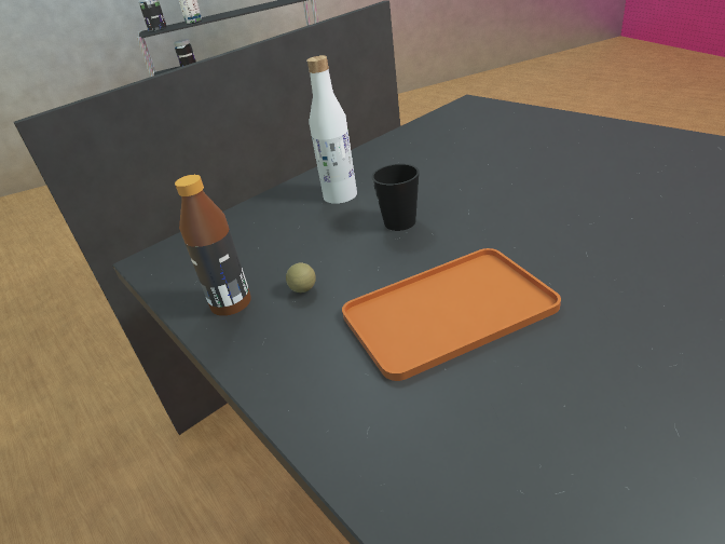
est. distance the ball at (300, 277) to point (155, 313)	21.3 cm.
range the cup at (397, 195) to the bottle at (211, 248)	27.8 cm.
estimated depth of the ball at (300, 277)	66.5 cm.
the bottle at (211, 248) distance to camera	61.3 cm.
